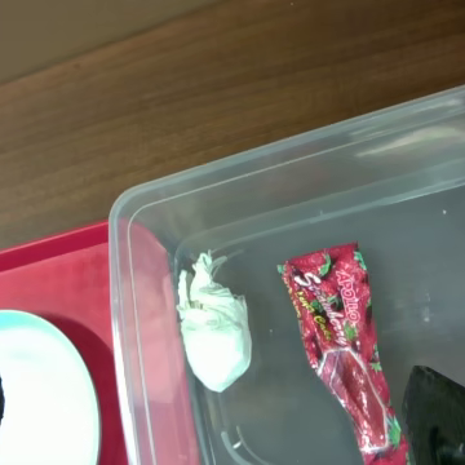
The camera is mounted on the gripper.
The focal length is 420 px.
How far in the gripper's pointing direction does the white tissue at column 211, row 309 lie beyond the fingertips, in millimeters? Looks like 157 mm.
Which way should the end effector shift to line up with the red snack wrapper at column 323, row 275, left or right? Right for the red snack wrapper at column 323, row 275.
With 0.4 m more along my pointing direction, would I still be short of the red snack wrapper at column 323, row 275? No.
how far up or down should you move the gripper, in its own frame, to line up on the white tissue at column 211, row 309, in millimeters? It's 89 mm down in the gripper's frame.
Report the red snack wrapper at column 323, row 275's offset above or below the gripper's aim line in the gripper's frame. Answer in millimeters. It's 73 mm down.
